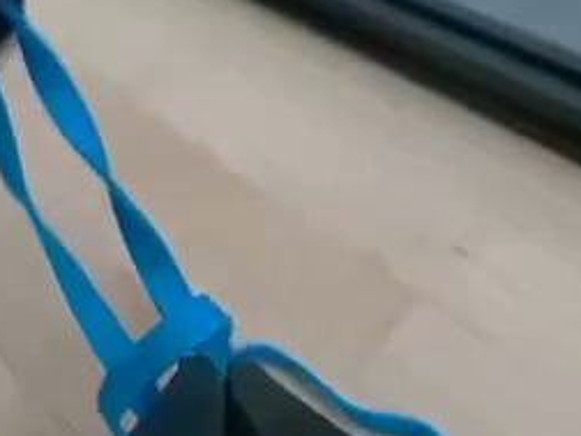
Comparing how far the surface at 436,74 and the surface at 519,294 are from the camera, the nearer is the surface at 519,294.
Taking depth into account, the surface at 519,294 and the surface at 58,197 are 14.6 cm apart.
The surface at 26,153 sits 26.1 cm from the camera.
